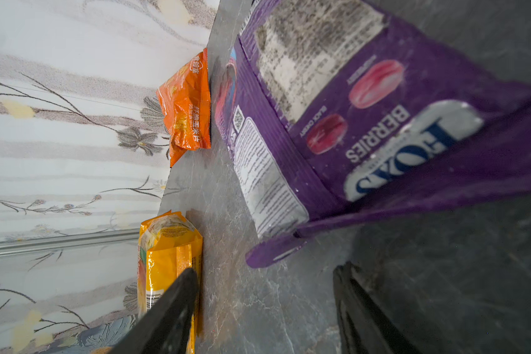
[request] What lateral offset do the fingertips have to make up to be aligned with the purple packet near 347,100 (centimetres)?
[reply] Right: 3.1 centimetres.
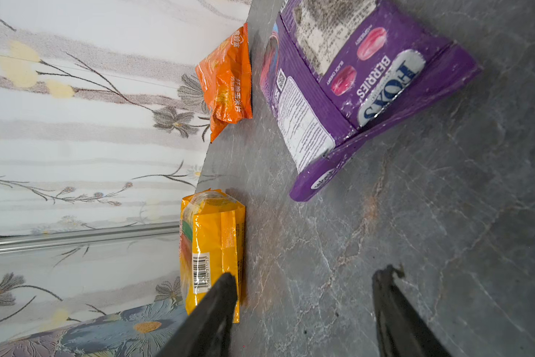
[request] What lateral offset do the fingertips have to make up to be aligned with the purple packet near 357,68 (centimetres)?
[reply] Right: 3.1 centimetres.
